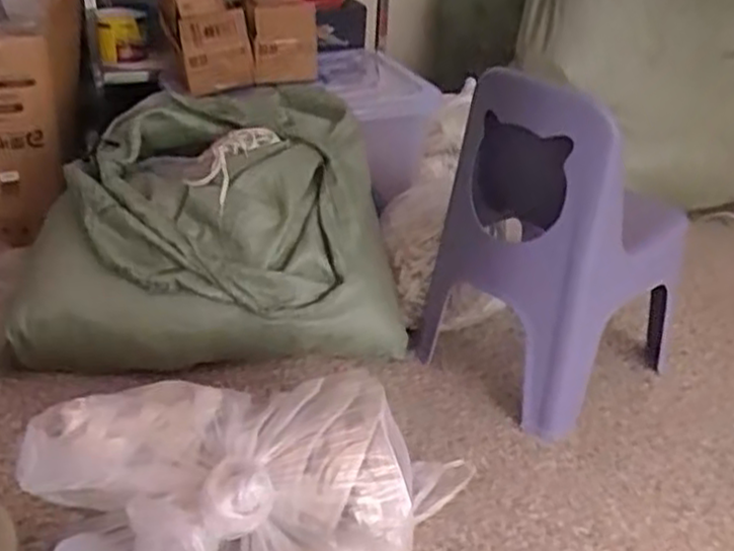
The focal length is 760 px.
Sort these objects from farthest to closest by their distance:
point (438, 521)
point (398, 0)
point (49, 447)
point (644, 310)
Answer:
point (398, 0), point (644, 310), point (438, 521), point (49, 447)

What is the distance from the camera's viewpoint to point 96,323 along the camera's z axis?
133.1 centimetres

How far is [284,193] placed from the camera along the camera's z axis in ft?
4.231

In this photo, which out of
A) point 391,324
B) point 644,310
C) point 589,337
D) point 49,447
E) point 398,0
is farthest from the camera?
point 398,0

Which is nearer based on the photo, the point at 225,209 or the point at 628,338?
the point at 225,209

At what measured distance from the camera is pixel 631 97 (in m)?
1.686

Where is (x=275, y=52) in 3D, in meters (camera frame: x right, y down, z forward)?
(-0.179, -0.437, 1.496)

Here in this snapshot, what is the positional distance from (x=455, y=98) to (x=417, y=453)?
30.63 inches

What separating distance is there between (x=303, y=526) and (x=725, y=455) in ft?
2.463

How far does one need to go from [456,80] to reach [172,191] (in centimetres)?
85.9

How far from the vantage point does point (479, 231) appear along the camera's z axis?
126.3cm

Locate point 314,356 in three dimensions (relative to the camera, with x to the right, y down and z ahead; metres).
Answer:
(-0.096, 0.146, 1.387)

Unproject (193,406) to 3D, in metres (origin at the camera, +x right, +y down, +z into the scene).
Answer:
(-0.212, 0.160, 0.933)

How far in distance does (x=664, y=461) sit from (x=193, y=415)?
0.760 metres

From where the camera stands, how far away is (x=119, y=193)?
52.36 inches

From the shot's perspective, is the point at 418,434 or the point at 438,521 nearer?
the point at 438,521

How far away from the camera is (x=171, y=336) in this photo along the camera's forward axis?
132.4cm

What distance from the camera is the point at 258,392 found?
139.3cm

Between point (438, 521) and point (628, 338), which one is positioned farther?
point (628, 338)

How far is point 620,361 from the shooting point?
1461 mm

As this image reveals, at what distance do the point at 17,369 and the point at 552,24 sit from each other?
129.6 cm

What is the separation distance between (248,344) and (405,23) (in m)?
1.073

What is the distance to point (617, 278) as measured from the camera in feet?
3.930
